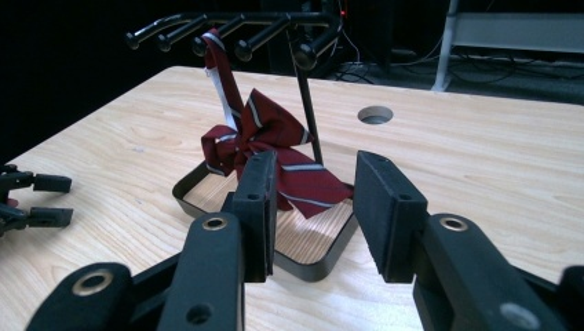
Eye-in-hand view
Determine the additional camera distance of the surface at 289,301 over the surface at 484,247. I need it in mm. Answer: 189 mm.
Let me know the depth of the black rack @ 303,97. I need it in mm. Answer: 249 mm.
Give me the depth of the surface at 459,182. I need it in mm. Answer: 312 mm.
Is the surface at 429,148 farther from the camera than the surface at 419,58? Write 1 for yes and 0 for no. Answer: 0
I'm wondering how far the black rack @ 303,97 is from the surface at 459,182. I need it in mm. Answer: 192 mm.
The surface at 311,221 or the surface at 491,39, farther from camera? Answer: The surface at 491,39.
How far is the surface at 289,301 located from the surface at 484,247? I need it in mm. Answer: 216 mm.
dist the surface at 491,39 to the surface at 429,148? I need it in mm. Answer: 1358 mm.
